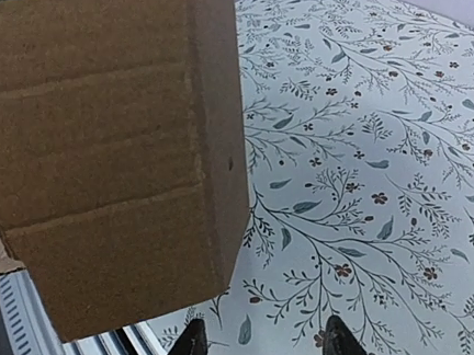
Camera frame vertical offset sign from the gripper's centerline for the box at pixel (110, 156): up
the box at pixel (110, 156) side-to-side offset relative to the gripper: left: 0.03 meters
